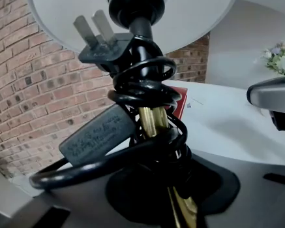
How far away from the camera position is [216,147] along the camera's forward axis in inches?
8.57

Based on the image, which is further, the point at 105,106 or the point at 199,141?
the point at 105,106

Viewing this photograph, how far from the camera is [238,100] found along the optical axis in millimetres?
322

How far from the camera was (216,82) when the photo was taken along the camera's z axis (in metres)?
0.717

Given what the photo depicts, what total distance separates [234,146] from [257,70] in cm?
69.2

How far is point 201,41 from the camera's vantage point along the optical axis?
578mm

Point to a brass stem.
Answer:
(153,124)

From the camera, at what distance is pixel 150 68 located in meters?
0.080

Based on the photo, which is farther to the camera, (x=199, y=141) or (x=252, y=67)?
(x=252, y=67)

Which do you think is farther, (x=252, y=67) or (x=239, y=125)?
(x=252, y=67)

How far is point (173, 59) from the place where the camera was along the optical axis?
1.943 ft

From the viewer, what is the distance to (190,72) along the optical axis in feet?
2.305

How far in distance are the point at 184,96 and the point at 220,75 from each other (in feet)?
2.091

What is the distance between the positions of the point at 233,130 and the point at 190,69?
633mm

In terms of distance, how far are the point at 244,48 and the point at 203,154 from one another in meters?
0.835

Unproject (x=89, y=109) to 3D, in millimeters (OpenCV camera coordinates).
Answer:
(-310, -20, 572)

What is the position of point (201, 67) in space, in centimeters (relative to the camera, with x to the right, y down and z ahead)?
(52.3, -42.6, 71.8)

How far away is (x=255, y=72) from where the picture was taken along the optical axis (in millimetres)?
365
